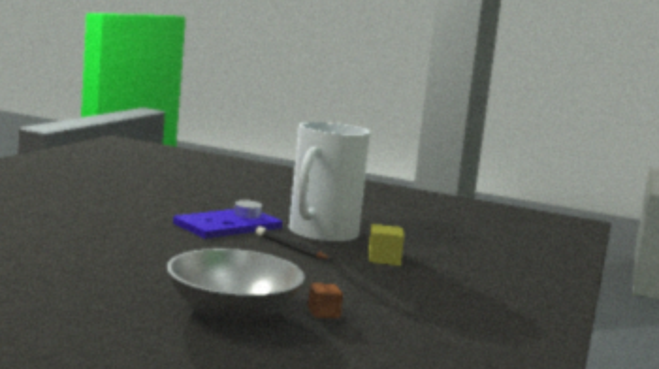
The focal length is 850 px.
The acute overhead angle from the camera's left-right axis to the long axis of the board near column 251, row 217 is 43 deg.
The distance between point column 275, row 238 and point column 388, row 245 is 117 mm.
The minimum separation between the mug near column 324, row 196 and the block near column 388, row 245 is 44 mm.
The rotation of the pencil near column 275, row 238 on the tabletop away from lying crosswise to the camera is 44 deg.
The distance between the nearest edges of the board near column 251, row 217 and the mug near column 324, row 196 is 8 mm.
